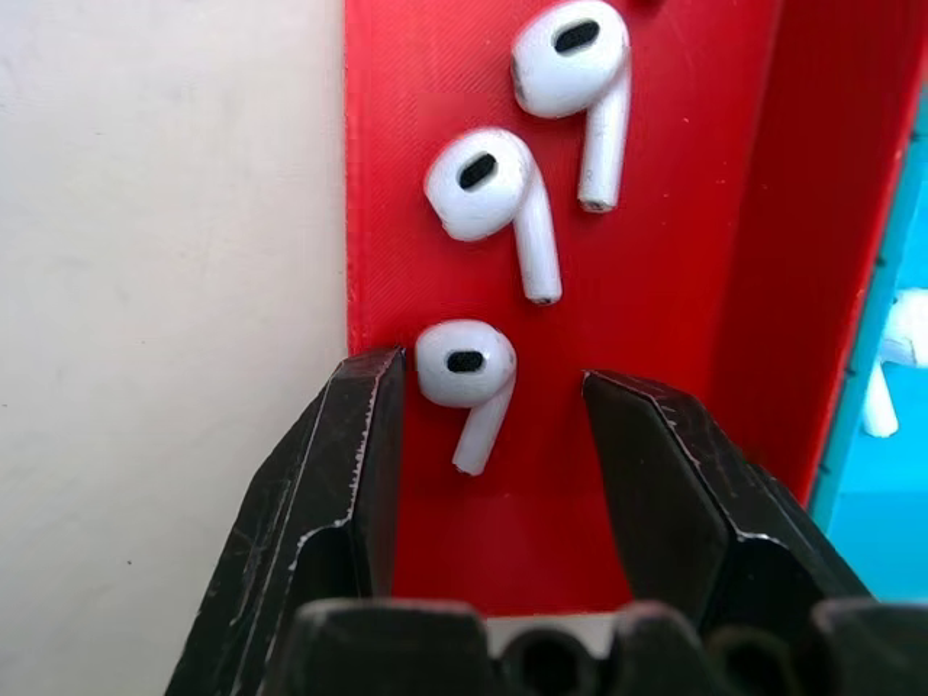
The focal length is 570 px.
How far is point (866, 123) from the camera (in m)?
0.077
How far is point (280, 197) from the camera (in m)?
0.095
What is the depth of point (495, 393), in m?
0.097
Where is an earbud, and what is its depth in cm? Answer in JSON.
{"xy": [572, 54], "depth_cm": 8.1}
